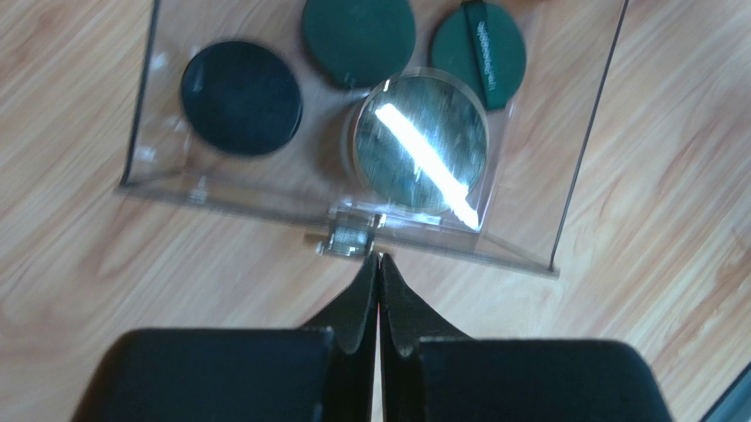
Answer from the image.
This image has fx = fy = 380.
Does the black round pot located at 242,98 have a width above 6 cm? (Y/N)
N
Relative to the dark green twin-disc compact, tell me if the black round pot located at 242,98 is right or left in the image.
left
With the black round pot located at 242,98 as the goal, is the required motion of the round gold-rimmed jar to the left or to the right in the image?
left
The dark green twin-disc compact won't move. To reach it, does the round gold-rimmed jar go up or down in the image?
up
